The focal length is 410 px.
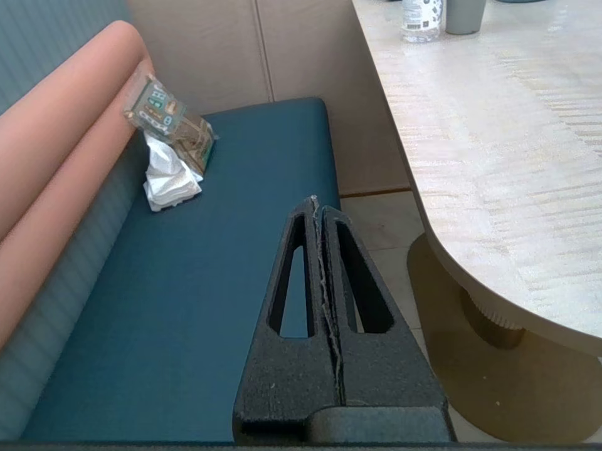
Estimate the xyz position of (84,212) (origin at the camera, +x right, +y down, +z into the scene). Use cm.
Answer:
(-44.5, -2.9, 81.3)

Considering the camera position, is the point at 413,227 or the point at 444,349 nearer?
the point at 444,349

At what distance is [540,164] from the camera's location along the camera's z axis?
449 mm

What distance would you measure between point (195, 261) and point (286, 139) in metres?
0.549

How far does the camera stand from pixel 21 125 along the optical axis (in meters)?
0.687

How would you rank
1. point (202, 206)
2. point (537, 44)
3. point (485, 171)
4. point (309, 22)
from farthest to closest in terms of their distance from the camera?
point (309, 22) > point (202, 206) > point (537, 44) > point (485, 171)

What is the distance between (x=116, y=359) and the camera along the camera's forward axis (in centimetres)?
70.5

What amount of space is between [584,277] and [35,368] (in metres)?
0.787

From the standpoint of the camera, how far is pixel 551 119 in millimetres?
516

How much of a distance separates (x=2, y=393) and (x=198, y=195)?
64.0cm

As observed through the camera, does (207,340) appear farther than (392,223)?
No

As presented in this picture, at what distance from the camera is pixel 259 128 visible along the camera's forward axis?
1353mm

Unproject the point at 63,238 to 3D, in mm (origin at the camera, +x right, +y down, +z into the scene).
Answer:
(-442, 23, 730)

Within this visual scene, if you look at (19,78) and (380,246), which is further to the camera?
(380,246)

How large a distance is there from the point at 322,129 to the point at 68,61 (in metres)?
0.740

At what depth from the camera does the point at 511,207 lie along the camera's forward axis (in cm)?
40.2

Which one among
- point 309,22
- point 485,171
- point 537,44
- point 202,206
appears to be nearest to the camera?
point 485,171

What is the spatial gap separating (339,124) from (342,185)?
0.945 ft

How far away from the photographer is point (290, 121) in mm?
1359

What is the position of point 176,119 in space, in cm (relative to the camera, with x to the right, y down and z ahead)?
(-35.7, -30.7, 115.3)

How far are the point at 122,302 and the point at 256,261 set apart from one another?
0.291 m

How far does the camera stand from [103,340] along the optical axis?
746 millimetres

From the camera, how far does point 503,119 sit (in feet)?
1.746
